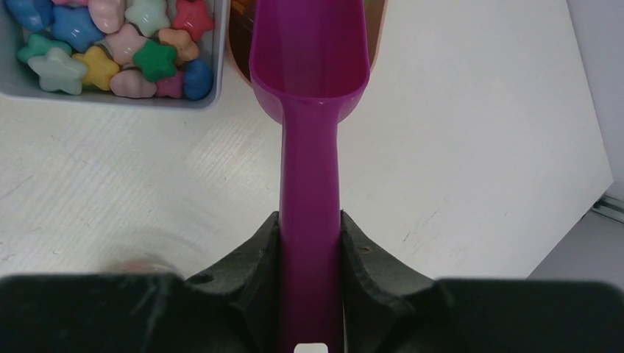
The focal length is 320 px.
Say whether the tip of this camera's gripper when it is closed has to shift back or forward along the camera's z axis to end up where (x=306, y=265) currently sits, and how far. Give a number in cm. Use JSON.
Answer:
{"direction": "back", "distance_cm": 3.9}

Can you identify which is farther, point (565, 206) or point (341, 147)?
point (565, 206)

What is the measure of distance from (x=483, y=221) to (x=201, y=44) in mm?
385

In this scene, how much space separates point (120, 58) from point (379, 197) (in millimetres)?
247

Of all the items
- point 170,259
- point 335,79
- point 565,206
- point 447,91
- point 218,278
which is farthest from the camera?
point 565,206

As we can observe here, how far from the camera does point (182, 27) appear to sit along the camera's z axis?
0.635 ft

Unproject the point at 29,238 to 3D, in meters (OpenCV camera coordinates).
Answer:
(-0.196, 0.041, 0.218)

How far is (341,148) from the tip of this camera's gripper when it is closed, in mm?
147

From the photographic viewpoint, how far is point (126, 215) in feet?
0.778

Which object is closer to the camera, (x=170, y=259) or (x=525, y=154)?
(x=170, y=259)

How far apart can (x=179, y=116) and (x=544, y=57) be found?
370mm

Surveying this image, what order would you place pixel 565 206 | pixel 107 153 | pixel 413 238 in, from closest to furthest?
pixel 107 153 → pixel 413 238 → pixel 565 206

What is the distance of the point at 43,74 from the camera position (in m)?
0.166

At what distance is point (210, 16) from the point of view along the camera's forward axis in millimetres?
201

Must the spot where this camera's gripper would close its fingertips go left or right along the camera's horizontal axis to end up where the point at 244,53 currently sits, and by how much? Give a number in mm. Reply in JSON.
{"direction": "left", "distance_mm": 41}

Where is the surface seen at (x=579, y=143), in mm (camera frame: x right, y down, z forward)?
(359, -49, 422)

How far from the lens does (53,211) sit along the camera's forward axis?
0.217 meters

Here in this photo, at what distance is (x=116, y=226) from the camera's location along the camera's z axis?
0.237 metres

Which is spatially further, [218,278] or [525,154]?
[525,154]

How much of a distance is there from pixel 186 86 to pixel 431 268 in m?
0.356

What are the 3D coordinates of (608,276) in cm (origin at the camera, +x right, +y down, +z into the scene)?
(47.4, 15.6, 50.4)

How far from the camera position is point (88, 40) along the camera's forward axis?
0.591ft

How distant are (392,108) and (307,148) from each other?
18.9cm

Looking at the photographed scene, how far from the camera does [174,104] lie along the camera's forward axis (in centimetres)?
17.6

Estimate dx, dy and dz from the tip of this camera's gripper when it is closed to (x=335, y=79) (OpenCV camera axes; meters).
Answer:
(0.013, -0.066, 0.005)

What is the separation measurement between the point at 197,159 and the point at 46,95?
10.0 cm

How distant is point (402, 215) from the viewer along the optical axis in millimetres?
348
